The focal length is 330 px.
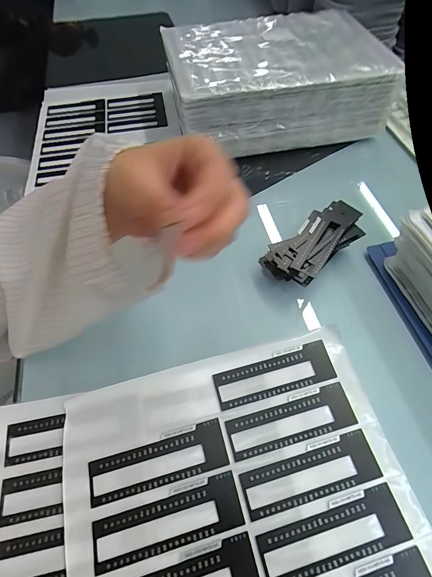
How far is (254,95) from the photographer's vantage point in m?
0.37

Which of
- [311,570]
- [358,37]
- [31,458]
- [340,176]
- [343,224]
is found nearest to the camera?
[311,570]

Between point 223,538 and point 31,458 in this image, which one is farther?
point 31,458

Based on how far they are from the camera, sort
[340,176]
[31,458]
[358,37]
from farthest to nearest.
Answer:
[340,176] → [358,37] → [31,458]

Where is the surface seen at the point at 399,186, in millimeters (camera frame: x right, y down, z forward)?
(288, -160, 515)

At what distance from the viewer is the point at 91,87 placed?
542 mm

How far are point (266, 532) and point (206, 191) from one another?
19.5 centimetres

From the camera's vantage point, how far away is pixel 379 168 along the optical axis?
1.620ft

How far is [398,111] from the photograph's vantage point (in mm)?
468

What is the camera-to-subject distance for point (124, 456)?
0.22 meters

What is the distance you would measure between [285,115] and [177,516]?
0.41 m

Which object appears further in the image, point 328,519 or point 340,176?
point 340,176

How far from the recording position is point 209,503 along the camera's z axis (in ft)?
0.67

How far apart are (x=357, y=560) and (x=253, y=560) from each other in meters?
0.06

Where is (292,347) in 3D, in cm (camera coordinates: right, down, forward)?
(5.8, 4.4, 25.1)

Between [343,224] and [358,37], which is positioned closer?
[343,224]

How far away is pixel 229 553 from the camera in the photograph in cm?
19.1

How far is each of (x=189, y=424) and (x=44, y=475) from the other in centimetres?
9.6

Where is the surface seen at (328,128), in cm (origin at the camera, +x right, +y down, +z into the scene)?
(14.6, -20.7, 43.0)

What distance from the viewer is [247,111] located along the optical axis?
15.33 inches

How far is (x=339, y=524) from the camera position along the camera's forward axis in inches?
7.74

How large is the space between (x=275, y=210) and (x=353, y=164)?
0.13 m

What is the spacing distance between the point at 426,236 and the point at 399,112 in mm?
278
